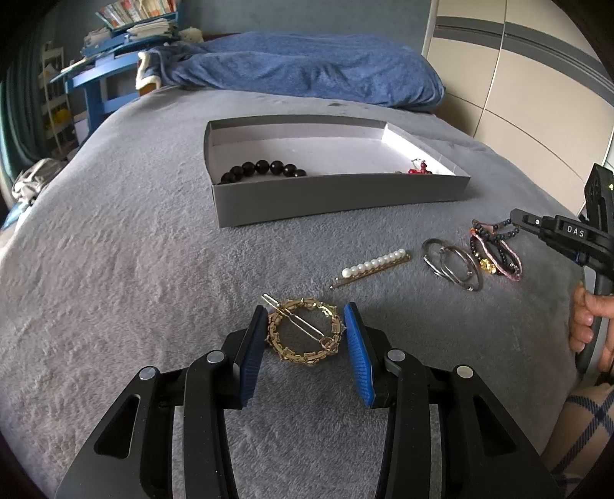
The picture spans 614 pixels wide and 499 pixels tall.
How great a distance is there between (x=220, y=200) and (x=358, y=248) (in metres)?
0.100

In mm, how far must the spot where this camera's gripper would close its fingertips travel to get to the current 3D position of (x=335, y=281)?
28

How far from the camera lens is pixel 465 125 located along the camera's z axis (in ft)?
3.929

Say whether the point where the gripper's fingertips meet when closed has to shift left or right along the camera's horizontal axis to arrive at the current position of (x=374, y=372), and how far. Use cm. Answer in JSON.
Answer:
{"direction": "right", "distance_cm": 2.3}

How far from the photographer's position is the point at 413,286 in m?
0.146

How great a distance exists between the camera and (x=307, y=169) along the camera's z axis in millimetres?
245

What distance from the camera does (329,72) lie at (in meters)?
0.774

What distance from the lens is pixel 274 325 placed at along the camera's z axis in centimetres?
11.6

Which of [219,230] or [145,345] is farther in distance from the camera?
[219,230]

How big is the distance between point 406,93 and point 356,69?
0.820ft

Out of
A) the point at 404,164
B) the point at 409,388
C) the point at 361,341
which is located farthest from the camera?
the point at 404,164

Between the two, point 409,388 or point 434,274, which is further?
point 434,274

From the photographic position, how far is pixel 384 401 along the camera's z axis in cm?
6.2

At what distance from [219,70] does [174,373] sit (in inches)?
40.66

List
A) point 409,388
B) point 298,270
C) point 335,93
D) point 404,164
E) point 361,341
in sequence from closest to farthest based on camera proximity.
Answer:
point 409,388 → point 361,341 → point 298,270 → point 404,164 → point 335,93

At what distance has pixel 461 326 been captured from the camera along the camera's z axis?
12.6 cm

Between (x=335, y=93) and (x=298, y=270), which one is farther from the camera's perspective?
(x=335, y=93)

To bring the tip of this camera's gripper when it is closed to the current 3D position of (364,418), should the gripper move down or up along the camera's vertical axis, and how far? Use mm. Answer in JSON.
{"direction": "down", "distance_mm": 40}

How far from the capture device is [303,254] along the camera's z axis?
156 millimetres

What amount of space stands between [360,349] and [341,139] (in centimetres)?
32.7

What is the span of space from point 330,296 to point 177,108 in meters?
0.632

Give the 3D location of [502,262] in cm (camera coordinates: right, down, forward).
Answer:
(19.6, 0.9, 17.8)

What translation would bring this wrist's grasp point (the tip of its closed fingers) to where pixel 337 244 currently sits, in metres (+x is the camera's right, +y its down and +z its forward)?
(0.022, -0.042, 0.036)

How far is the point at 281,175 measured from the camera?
227 mm

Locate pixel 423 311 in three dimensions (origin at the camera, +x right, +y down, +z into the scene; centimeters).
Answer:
(7.2, 3.6, 13.3)

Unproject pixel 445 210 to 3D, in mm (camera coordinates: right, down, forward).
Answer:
(156, -49, 231)

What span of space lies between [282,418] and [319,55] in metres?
1.211
